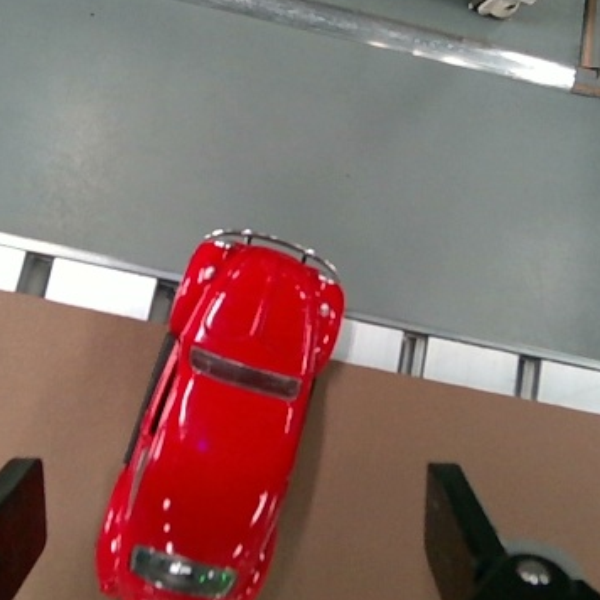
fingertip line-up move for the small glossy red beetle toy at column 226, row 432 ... left: 4 mm, up: 12 mm
